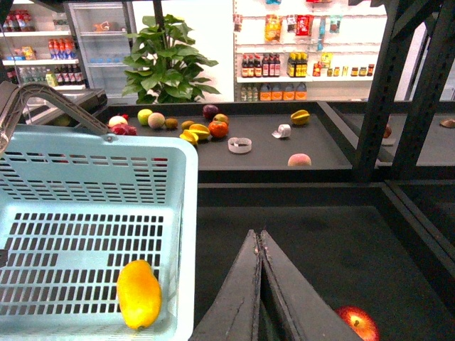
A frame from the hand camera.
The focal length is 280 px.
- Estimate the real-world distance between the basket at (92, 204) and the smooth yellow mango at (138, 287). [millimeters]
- 201 mm
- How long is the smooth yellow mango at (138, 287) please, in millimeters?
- 104 mm
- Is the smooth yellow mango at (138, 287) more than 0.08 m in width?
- no
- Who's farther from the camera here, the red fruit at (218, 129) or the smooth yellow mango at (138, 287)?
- the red fruit
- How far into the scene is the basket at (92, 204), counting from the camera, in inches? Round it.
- 21 in
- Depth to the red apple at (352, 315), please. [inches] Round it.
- 19 in
